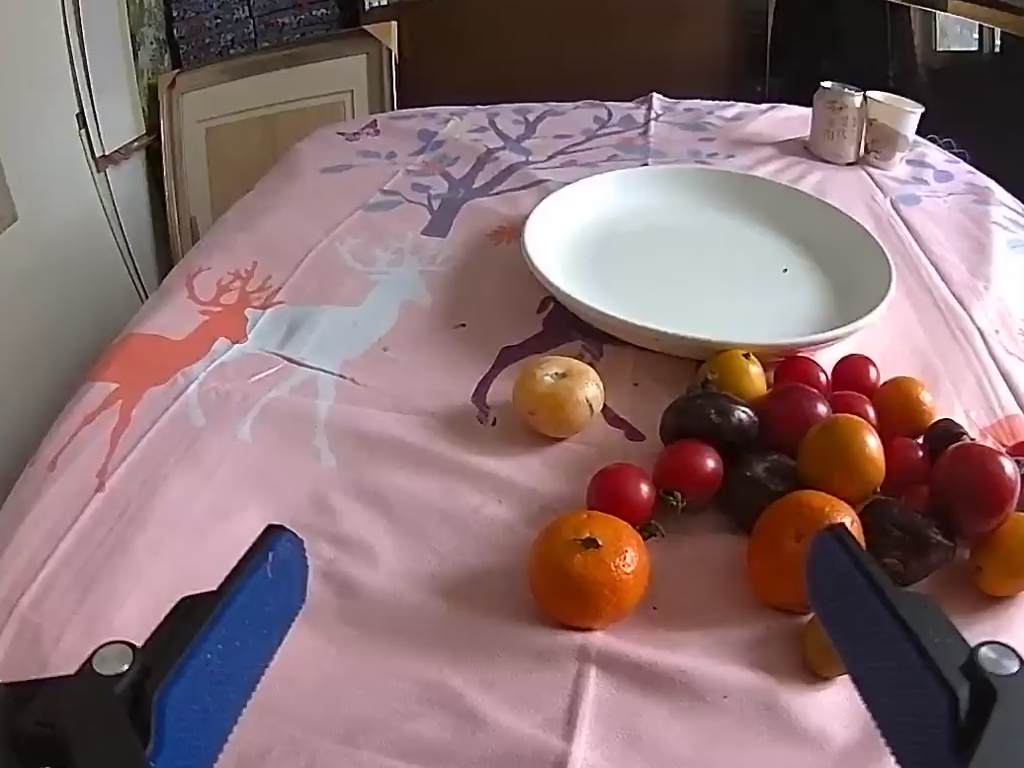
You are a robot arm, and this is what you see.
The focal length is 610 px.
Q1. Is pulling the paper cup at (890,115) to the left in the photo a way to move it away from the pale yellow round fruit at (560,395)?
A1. No

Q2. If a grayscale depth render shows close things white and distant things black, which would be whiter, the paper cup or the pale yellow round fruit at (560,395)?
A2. The pale yellow round fruit

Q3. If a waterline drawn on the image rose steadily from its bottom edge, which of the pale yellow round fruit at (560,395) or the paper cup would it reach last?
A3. The paper cup

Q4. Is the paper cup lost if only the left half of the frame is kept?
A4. Yes

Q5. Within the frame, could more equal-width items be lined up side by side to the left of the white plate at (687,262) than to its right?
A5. Yes

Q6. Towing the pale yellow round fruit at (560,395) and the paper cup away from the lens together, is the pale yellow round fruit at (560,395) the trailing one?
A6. Yes

